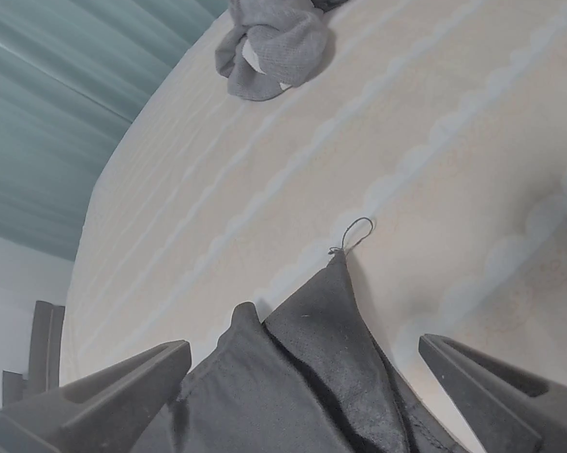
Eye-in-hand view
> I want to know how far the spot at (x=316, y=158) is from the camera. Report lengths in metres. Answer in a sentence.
From where the picture was taken, the spot at (x=316, y=158) is about 0.192 metres away.
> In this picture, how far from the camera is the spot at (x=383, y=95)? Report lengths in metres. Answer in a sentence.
Relative to the camera, the spot at (x=383, y=95) sits at a depth of 0.169 metres.
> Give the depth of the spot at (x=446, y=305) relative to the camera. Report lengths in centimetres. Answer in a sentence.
The camera sees the spot at (x=446, y=305) at a depth of 10.4 centimetres.
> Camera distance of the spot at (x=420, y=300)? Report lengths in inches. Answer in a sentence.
From the viewpoint of this photo, the spot at (x=420, y=300) is 4.5 inches away.
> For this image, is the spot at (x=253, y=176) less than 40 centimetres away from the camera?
yes
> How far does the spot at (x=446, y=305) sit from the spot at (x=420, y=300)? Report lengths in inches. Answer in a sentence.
Between the spot at (x=420, y=300) and the spot at (x=446, y=305), the distance is 0.5 inches.
